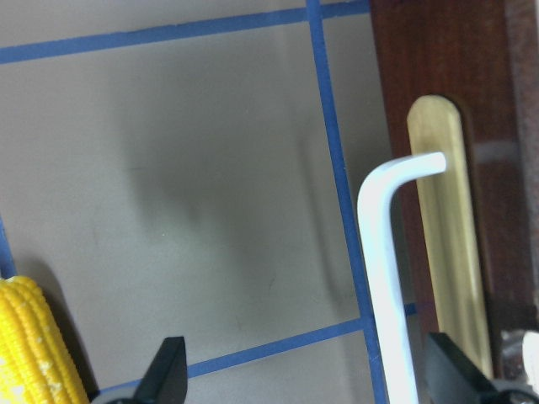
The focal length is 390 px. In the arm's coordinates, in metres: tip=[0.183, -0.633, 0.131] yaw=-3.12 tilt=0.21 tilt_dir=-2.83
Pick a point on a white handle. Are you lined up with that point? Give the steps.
White handle: pixel (381, 184)
Where the gripper would land: (253, 271)
Offset right in the picture ≈ 0.023 m
Offset up in the picture ≈ 0.065 m
Picture right, in the arm's axes = (cos(yaw), sin(yaw)) = (cos(-3.12), sin(-3.12)) = (-1.000, -0.022)
Picture up, in the arm's axes = (-sin(yaw), cos(yaw)) = (0.022, -1.000)
Move = offset right · picture right + offset up · picture up = 0.023 · (-1.000, -0.022) + 0.065 · (0.022, -1.000) = (-0.022, -0.066) m
Goal = tip + move = (0.183, -0.633) + (-0.022, -0.066) = (0.161, -0.699) m
Distance to move = √((-0.022)² + (-0.066)²) = 0.070 m
Lined up (within 0.02 m)? 0.070 ≥ 0.02, so no
